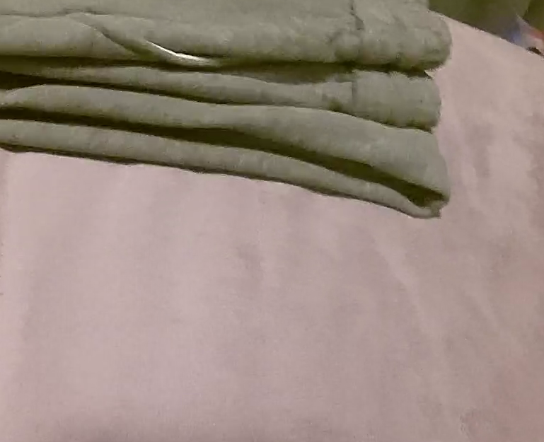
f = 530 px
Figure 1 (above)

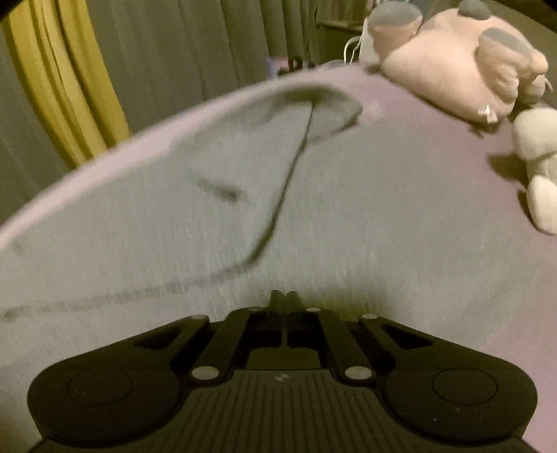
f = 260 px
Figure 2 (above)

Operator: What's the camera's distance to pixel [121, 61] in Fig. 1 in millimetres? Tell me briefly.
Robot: Estimated at 206 millimetres.
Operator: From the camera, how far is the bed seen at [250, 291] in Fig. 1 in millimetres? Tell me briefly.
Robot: Close to 201 millimetres.
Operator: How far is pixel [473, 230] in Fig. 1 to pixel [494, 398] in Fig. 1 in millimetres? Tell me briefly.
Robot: Estimated: 97 millimetres.
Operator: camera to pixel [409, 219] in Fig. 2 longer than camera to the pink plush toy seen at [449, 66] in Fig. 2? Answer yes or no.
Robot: No.
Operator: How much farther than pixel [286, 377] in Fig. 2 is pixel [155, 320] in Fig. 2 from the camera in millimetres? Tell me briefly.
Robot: About 98 millimetres.
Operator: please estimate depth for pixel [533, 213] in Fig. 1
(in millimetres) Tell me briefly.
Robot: 301 millimetres from the camera.
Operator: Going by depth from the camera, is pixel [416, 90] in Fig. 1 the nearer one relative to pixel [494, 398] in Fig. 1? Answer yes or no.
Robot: No.
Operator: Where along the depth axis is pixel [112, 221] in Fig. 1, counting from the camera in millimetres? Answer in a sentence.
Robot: It's about 204 millimetres away.
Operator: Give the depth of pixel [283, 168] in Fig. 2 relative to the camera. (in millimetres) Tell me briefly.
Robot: Somewhere near 244 millimetres.
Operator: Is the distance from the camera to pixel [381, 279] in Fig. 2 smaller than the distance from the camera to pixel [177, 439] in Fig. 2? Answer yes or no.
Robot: No.
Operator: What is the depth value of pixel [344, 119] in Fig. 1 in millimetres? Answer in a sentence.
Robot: It's 241 millimetres away.
